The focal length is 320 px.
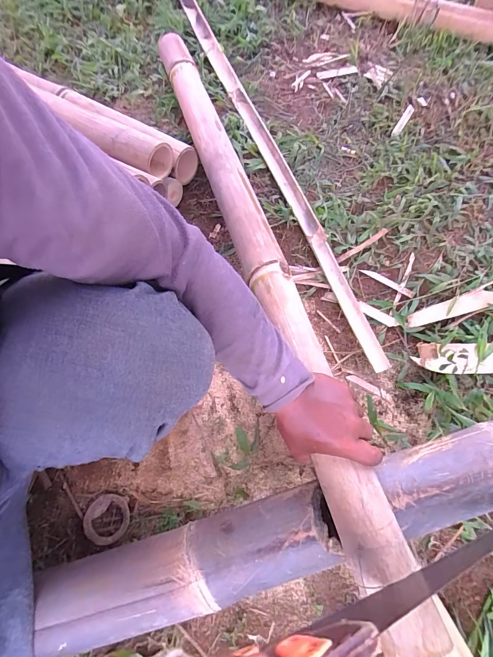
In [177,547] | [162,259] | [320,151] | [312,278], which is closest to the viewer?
[162,259]

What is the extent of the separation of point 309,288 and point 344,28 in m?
0.90

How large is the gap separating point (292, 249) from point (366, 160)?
306mm

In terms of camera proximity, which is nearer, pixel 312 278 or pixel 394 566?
pixel 394 566

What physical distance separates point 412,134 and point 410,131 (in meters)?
0.01

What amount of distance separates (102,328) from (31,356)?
5.6 cm

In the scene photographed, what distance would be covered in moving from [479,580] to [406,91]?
3.557 feet

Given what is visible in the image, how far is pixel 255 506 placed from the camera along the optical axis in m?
0.43

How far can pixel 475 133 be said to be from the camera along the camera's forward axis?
2.587ft

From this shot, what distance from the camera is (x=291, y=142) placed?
2.523 feet

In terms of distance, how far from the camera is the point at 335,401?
38.6cm

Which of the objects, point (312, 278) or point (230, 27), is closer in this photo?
point (312, 278)

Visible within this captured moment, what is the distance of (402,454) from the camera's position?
0.44 meters

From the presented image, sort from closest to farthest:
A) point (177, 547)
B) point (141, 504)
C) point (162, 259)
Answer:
point (162, 259) < point (177, 547) < point (141, 504)

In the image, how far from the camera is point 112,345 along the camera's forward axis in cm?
20.3

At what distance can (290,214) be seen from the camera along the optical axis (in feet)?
2.26

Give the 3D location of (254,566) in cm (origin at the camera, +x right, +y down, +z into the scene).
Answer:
(0.9, 28.3, 38.8)

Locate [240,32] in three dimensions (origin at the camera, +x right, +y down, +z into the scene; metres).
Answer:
(-0.017, -0.852, 0.901)

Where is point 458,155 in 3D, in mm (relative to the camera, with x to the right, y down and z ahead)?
(500, -411, 754)

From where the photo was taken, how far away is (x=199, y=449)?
0.56 metres

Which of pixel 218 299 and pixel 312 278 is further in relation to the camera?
pixel 312 278

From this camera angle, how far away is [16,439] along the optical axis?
0.27 metres

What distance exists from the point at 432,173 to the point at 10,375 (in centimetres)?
86.7
